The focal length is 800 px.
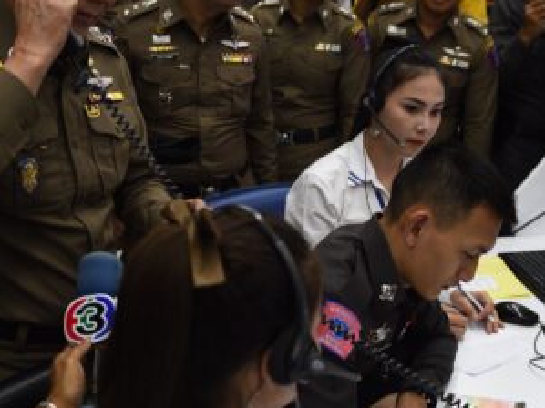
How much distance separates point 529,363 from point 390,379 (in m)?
0.29

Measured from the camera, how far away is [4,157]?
1206mm

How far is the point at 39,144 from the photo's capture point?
1.39 metres

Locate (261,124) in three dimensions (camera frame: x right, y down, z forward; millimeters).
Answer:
(-39, -286, 2871)

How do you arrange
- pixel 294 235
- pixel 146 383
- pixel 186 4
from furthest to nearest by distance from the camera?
pixel 186 4 → pixel 294 235 → pixel 146 383

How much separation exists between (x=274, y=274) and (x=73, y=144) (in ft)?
2.39

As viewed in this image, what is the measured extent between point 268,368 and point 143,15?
2.14 m

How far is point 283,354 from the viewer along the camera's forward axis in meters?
0.83

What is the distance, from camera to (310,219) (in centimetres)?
210

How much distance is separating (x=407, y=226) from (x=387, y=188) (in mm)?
754

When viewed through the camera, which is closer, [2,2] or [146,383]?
[146,383]

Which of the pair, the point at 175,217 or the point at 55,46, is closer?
the point at 175,217

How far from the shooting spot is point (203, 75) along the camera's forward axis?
2728 mm

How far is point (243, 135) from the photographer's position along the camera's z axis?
9.35 ft

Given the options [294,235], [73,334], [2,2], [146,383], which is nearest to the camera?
[146,383]

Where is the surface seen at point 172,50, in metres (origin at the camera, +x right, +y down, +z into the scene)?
(-0.34, -0.53, 2.73)

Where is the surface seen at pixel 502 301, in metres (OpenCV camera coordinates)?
(0.56, 0.24, 1.93)

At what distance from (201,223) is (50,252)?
28.7 inches

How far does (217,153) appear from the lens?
2.77m

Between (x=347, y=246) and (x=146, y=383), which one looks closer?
(x=146, y=383)

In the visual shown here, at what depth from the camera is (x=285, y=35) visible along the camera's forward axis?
3.11 metres

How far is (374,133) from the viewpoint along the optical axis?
7.28 feet

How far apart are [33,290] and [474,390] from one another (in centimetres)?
85
